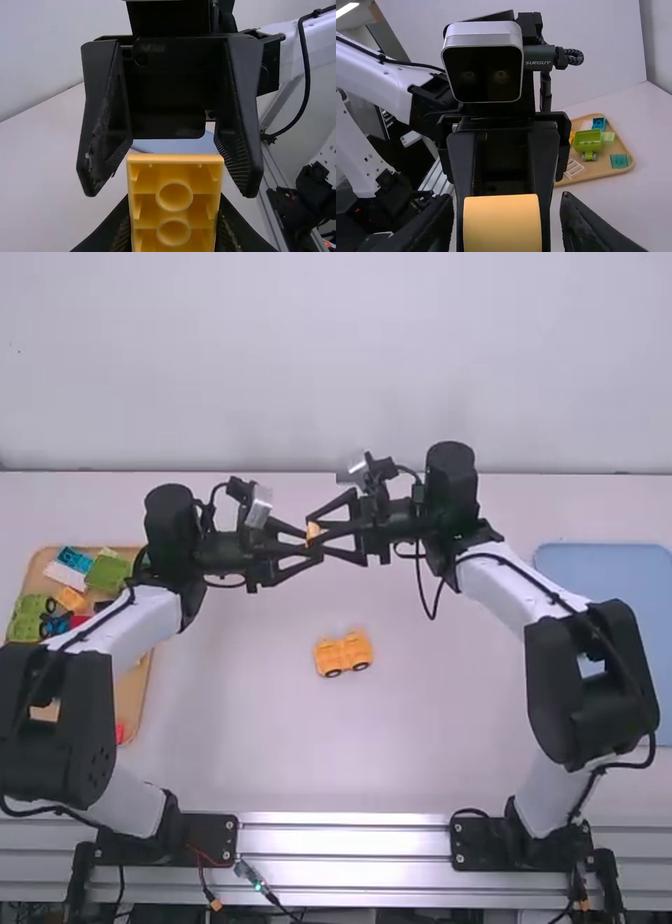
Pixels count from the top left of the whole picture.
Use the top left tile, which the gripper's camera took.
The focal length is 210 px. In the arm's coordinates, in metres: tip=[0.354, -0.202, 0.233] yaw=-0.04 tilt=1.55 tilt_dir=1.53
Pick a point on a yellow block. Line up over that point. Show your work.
Yellow block: at (175, 202)
Where the gripper would land: (173, 202)
Offset right in the image ≈ -0.003 m
Offset up in the image ≈ -0.013 m
Image right, in the arm's axes = (cos(yaw), sin(yaw)) = (cos(-0.04), sin(-0.04)) = (0.999, -0.040)
Image up, in the arm's axes = (-sin(yaw), cos(yaw)) = (0.040, 0.999)
Move = offset right · image right + offset up · image up = -0.003 · (0.999, -0.040) + (-0.013) · (0.040, 0.999) = (-0.004, -0.013) m
Target = tip + move = (0.354, -0.202) + (-0.004, -0.013) = (0.350, -0.215) m
Distance to move = √((-0.004)² + (-0.013)²) = 0.014 m
Lined up before moving (within 0.02 m)? 0.014 < 0.02, so yes
